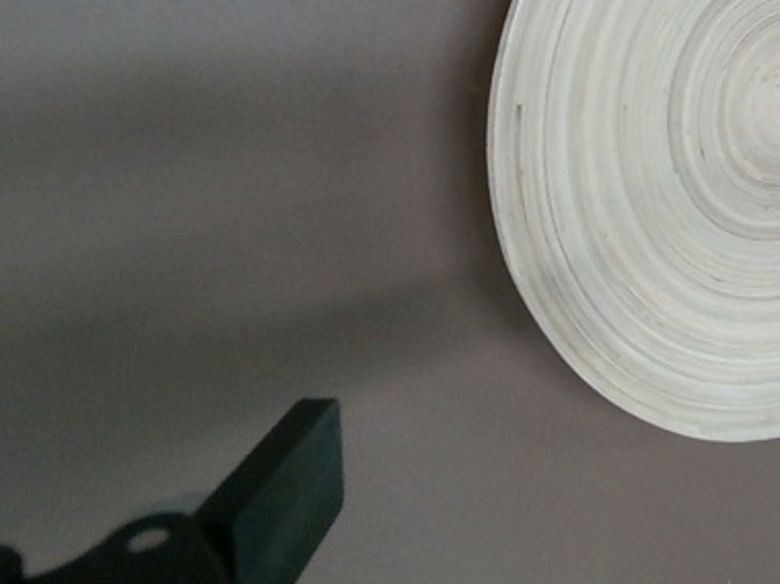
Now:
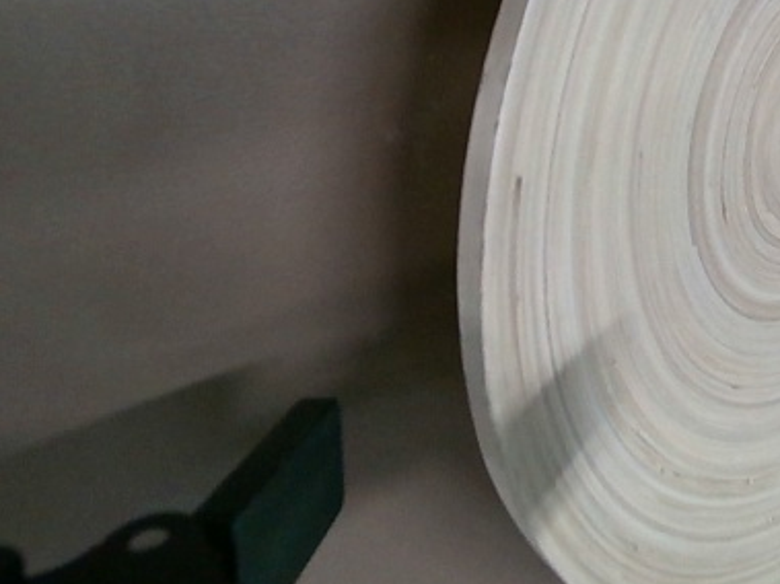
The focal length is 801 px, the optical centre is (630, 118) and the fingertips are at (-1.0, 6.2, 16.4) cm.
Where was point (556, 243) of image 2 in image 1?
[554, 150]
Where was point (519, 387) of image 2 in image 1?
[525, 227]
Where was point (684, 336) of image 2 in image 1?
[668, 233]
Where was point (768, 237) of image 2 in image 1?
[746, 177]
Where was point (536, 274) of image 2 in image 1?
[537, 162]
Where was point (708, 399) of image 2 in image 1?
[691, 282]
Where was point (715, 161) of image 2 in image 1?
[691, 117]
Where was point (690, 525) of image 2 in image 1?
[668, 360]
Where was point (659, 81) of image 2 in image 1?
[636, 61]
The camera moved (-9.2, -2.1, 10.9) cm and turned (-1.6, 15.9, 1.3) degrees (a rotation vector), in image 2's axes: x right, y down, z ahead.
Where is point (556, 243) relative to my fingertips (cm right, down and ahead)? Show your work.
Match in image 1: (554, 150)
Lens distortion: small
Without the rotation = (554, 150) rotated by (1.6, -15.9, -1.3) degrees = (318, 133)
Shift in x = 318 − 556 = -238 px
Pixels from centre = 318 − 630 = -312 px
Depth = (focal length × move right − pixels from centre × move ahead) / shift = (801 × (-9.2) − (-312) × 10.9) / (-238) = (-7369.2 − (-3400.8)) / (-238) = -3968.4 / (-238) = 16.7 cm
Right of the camera = (x − centre x) × depth / focal length = (556 − 630) × 16.7 / 801 = -1.5 cm
Down from the camera = (y − centre y) × depth / focal length = (243 − 118) × 16.7 / 801 = 2.6 cm
From the fingertips = (right, down, depth) − fingertips = (-1.5, 2.6, 16.7) − (-1.0, 6.2, 16.4) = (-0.5, -3.6, 0.3) cm
Would the fingertips close on that exact spot? no
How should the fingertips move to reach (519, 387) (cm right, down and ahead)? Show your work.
Match in image 1: (525, 227)
Lens distortion: small
Without the rotation = (525, 227) rotated by (1.6, -15.9, -1.3) degrees = (287, 217)
Shift in x = 287 − 519 = -232 px
Pixels from centre = 287 − 630 = -343 px
Depth = (focal length × move right − pixels from centre × move ahead) / shift = (801 × (-9.2) − (-343) × 10.9) / (-232) = (-7369.2 − (-3738.7)) / (-232) = -3630.5 / (-232) = 15.6 cm
Right of the camera = (x − centre x) × depth / focal length = (519 − 630) × 15.6 / 801 = -2.2 cm
Down from the camera = (y − centre y) × depth / focal length = (387 − 118) × 15.6 / 801 = 5.2 cm
From the fingertips = (right, down, depth) − fingertips = (-2.2, 5.2, 15.6) − (-1.0, 6.2, 16.4) = (-1.2, -1.0, -0.8) cm
Would the fingertips close on that exact spot? maybe
